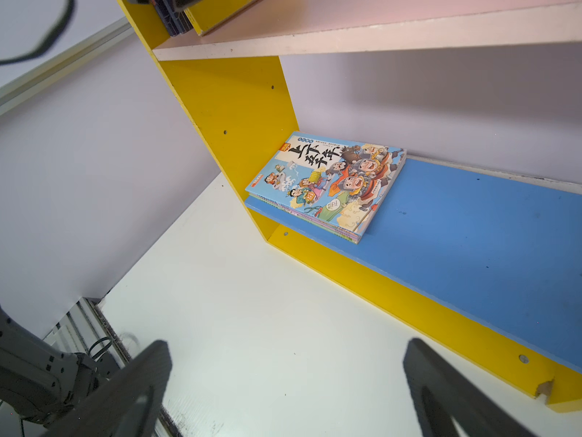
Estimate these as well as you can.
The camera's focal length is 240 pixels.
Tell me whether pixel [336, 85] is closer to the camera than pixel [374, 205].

No.

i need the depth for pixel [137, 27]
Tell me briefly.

Approximately 27.9 cm.

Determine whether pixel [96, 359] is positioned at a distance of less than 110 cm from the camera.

Yes.

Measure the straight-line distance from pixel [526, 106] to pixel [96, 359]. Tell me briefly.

Best guess: 98.7 cm.

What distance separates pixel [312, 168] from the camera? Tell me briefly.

Roughly 44.6 cm from the viewpoint.

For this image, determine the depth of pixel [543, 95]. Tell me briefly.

43.5 cm.

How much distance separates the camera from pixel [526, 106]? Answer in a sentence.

I'd say 45.5 cm.

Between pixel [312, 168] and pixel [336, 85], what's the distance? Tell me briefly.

Around 30.3 cm, point to point.

